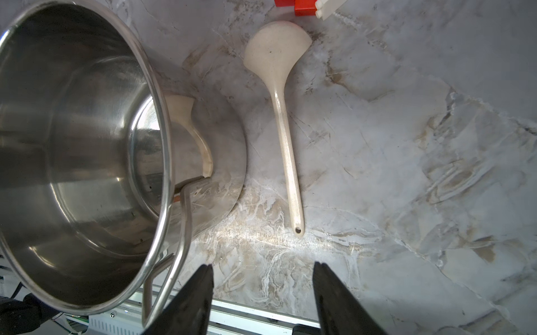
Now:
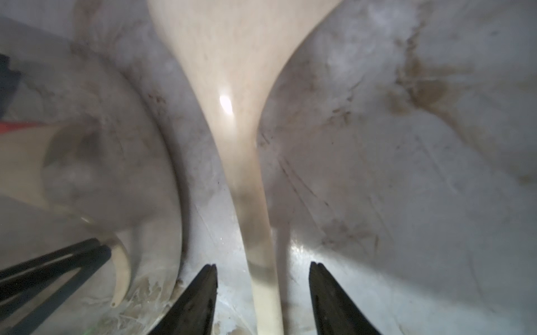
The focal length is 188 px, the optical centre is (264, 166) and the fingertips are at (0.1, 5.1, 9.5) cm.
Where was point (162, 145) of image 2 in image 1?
[234, 116]
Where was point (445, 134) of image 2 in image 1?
[344, 90]
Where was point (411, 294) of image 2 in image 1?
[345, 152]
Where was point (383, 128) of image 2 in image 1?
[324, 92]
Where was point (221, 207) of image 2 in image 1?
[264, 139]
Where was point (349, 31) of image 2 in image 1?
[308, 61]
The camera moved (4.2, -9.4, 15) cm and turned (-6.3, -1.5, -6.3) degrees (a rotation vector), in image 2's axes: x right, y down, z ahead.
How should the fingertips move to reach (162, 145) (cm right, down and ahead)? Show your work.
Match in image 1: (234, 116)
Lens distortion: small
Without the rotation = (234, 116) rotated by (6.3, 1.5, 6.3) degrees = (245, 90)
Parallax in x = 245 - 162 = 83 px
Pixels from centre = 245 - 264 = -19 px
Depth = (focal length * move right - pixels from centre * move ahead) / parallax = (188 * 4.2 - (-19) * 15) / 83 = (789.6 - (-285)) / 83 = 1074.6 / 83 = 12.9 cm
Right of the camera = (x - centre x) * depth / focal length = (162 - 264) * 12.9 / 188 = -7.0 cm
Down from the camera = (y - centre y) * depth / focal length = (145 - 166) * 12.9 / 188 = -1.4 cm
From the fingertips = (right, down, depth) - fingertips = (-7.0, -1.4, 12.9) - (0.1, 5.1, 9.5) = (-7.1, -6.5, 3.4) cm
Between the fingers? no
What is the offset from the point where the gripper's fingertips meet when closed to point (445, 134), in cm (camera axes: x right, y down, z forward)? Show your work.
Match in image 1: (344, 90)
Lens distortion: small
Without the rotation = (344, 90) rotated by (6.3, 1.5, 6.3) degrees = (364, 74)
Parallax in x = 364 - 445 = -81 px
Pixels from centre = 364 - 264 = 100 px
Depth = (focal length * move right - pixels from centre * move ahead) / parallax = (188 * 4.2 - 100 * 15) / (-81) = (789.6 - 1500) / (-81) = -710.4 / (-81) = 8.8 cm
Right of the camera = (x - centre x) * depth / focal length = (445 - 264) * 8.8 / 188 = 8.5 cm
Down from the camera = (y - centre y) * depth / focal length = (134 - 166) * 8.8 / 188 = -1.5 cm
From the fingertips = (right, down, depth) - fingertips = (8.5, -1.5, 8.8) - (0.1, 5.1, 9.5) = (8.4, -6.6, -0.7) cm
Between the fingers? no
